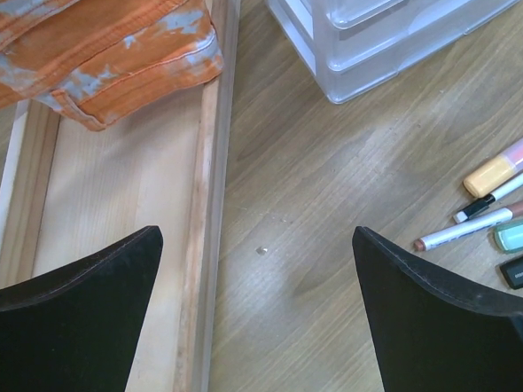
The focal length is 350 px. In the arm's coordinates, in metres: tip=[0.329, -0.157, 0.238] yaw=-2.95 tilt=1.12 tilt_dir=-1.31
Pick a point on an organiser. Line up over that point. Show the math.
Organiser: pixel (455, 14)
Going straight down, the gripper lands at: (299, 259)
Gap right in the image ≈ 0.159 m
Gap up in the image ≈ 0.221 m
Image right, in the arm's axes = (cos(yaw), sin(yaw)) = (cos(-2.95), sin(-2.95)) = (-0.982, -0.190)
Image up, in the arm's axes = (-sin(yaw), cos(yaw)) = (0.190, -0.982)
Move = gap right · image right + gap up · image up = 0.159 · (-0.982, -0.190) + 0.221 · (0.190, -0.982) = (-0.114, -0.247) m
Goal = tip + move = (0.329, -0.157) + (-0.114, -0.247) = (0.215, -0.404) m
Length of the move = √((-0.114)² + (-0.247)²) = 0.272 m
Already lined up (within 0.02 m)? 0.272 ≥ 0.02, so no
